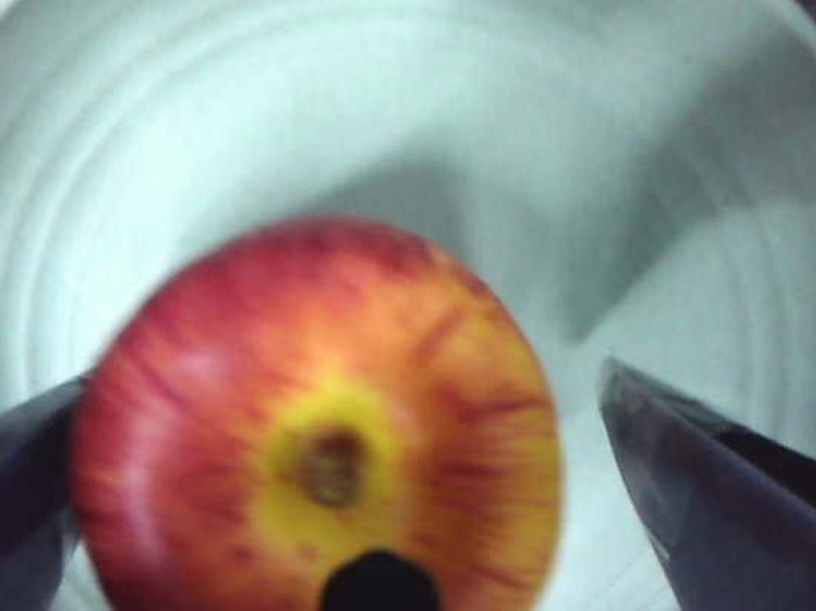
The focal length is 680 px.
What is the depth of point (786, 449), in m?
0.097
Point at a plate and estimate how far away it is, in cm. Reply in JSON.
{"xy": [543, 76], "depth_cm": 13.2}
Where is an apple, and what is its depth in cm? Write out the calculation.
Pixel: (323, 397)
Edge pixels: (78, 413), (552, 413)
Apparent size = 552 - 78 = 474 px
Physical size ≈ 6.1 cm
Depth = focal length * physical size / apparent size = 680 * 6.1 / 474 = 8.8 cm
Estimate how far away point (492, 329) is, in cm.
8.8
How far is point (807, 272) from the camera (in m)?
0.131
